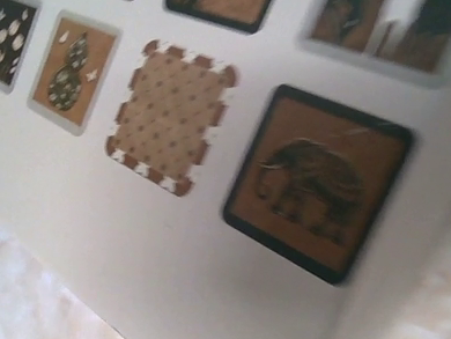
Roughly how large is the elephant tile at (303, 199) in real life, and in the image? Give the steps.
Physical span ≈ 3.9 cm
Edges: (277, 252), (349, 107)
Span in pixels = √((349 − 277)² + (252 − 107)²) = 162 px
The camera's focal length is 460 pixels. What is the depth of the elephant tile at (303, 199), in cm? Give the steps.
Distance = focal length × physical span ÷ span in pixels = 460 × 3.9 ÷ 162 = 11.1 cm
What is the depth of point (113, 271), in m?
0.141
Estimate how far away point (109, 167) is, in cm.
14.6
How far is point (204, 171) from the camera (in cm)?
12.6
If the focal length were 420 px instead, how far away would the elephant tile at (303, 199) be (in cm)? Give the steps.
Distance = focal length × physical span ÷ span in pixels = 420 × 3.9 ÷ 162 = 10.1 cm
